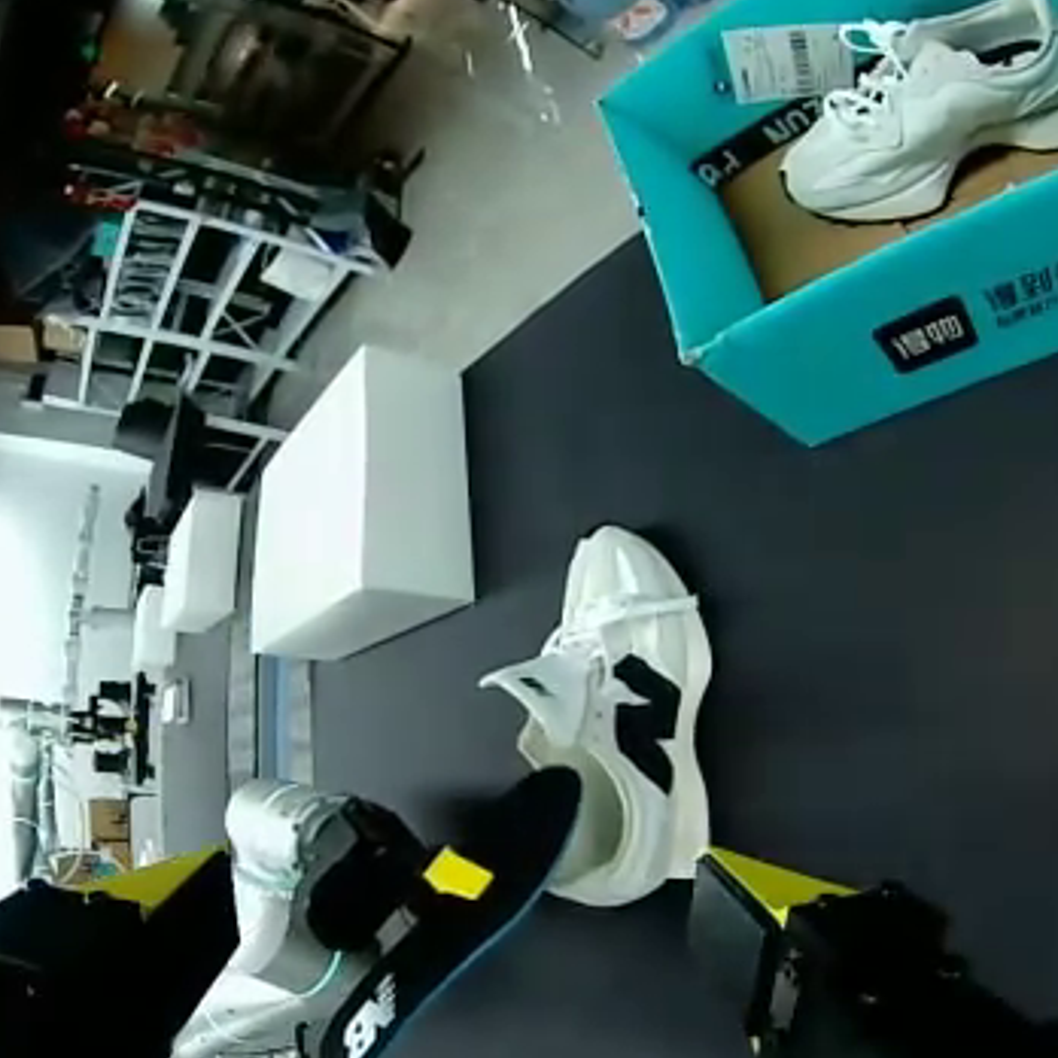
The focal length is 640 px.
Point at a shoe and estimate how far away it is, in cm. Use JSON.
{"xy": [612, 691], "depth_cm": 42.5}
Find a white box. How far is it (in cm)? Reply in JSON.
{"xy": [363, 500], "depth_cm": 64.2}
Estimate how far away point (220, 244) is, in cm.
327.1
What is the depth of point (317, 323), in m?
3.705
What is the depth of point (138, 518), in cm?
388.1
